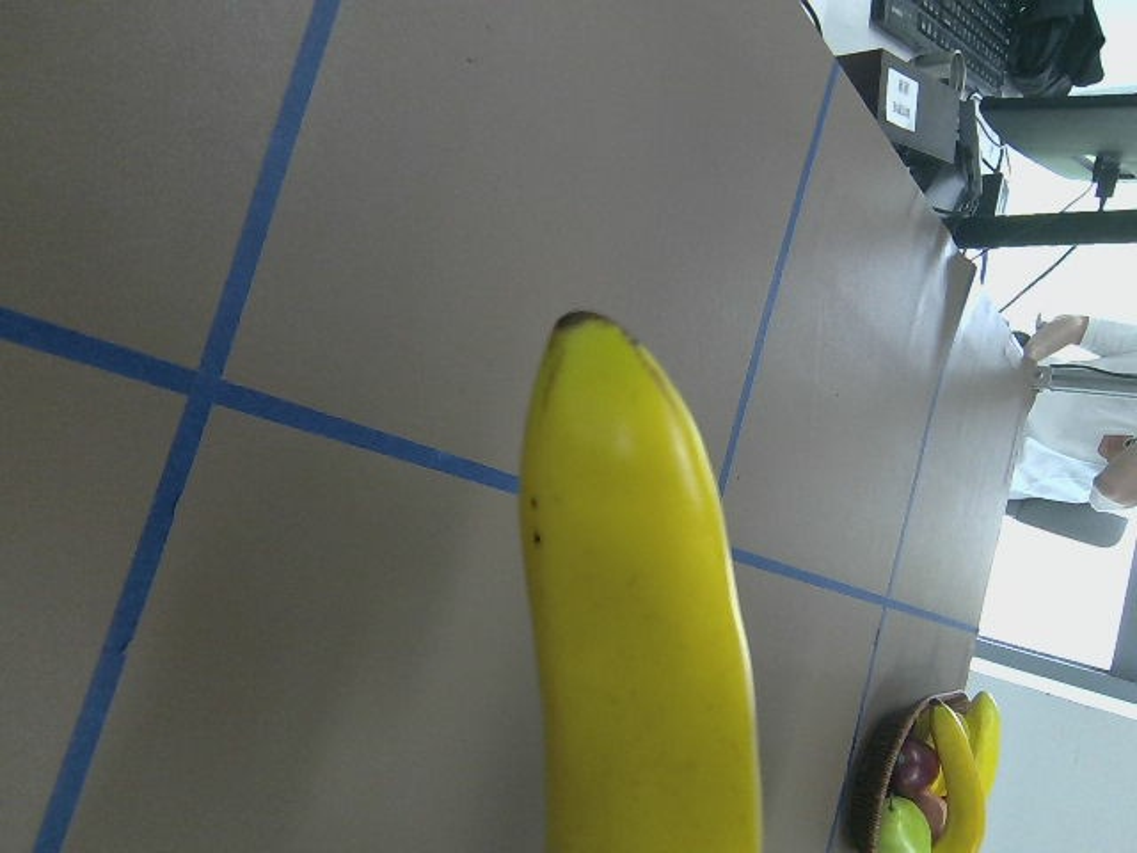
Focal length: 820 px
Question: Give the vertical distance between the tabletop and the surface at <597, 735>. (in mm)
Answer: 243

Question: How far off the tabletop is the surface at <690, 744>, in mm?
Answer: 255

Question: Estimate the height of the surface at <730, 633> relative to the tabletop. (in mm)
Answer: 252

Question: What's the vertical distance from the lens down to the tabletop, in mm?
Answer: 321

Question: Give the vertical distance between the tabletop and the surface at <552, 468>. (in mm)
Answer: 228

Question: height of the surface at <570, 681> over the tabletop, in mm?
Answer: 237

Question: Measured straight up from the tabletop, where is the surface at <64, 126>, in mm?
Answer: 0

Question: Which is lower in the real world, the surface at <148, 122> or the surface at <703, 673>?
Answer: surface at <148, 122>

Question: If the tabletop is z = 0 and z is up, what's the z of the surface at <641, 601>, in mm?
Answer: 245

